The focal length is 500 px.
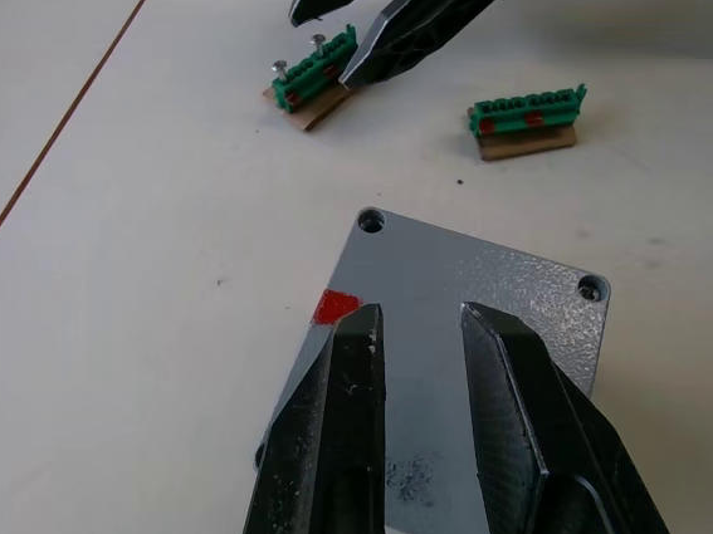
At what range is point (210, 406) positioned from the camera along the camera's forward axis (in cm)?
17.5

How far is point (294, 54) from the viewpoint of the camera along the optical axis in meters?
0.251

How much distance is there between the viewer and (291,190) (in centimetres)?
21.6

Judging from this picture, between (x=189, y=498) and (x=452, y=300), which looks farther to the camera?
(x=189, y=498)

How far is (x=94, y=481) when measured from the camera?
0.165 m

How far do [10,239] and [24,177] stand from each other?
0.032m

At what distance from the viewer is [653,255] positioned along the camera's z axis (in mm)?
195

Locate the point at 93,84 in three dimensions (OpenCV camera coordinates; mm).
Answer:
(-129, -89, 248)

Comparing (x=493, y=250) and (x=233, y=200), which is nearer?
(x=493, y=250)

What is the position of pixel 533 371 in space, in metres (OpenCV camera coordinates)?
(0.025, 0.015, 0.069)

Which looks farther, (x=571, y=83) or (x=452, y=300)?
(x=571, y=83)

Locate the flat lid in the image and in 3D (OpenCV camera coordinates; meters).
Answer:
(475, 263), at (0.032, -0.001, 0.134)

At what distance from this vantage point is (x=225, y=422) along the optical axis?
0.172m

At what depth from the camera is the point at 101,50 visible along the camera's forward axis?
25.8 centimetres

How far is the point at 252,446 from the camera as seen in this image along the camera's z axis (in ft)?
0.553

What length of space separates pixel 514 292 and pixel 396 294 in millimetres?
31

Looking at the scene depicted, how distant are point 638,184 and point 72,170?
0.819 feet
